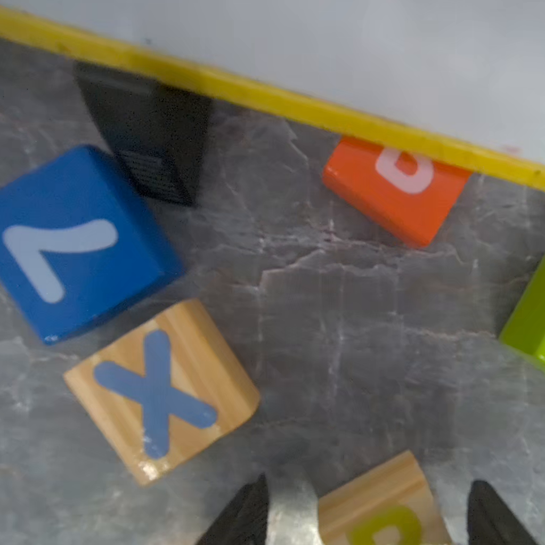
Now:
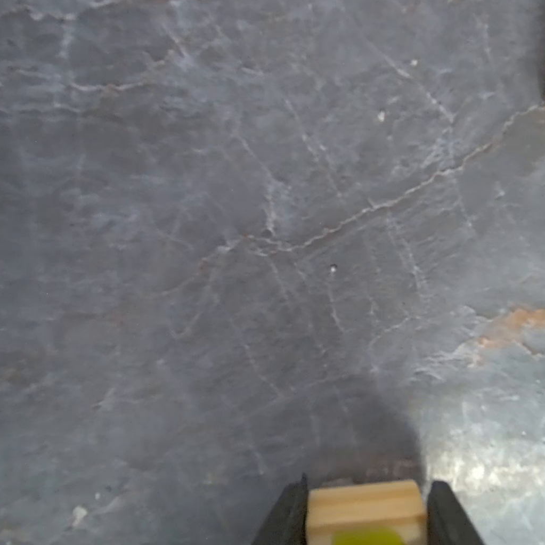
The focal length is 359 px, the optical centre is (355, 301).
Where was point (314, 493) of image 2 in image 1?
moved
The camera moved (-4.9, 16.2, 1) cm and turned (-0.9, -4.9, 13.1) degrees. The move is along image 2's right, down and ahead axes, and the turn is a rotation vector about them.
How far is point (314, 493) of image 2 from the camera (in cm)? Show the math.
In image 1: it moved, so can't triangulate
Depth ≈ 9.1 cm
